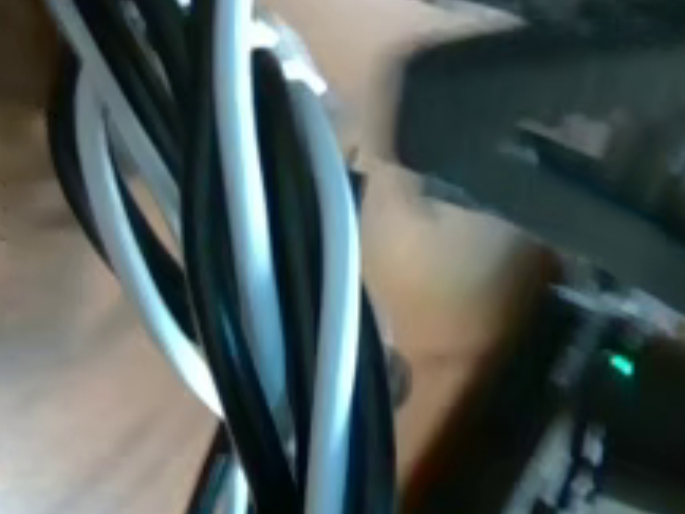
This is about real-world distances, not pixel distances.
For the log: distance between the spot at pixel (470,223) and the spot at pixel (96,414)?
157 mm.

In this picture, how far from the camera is the spot at pixel (96,414)?
194 mm.

what is distance of the spot at pixel (160,480) to the camera
215 mm.

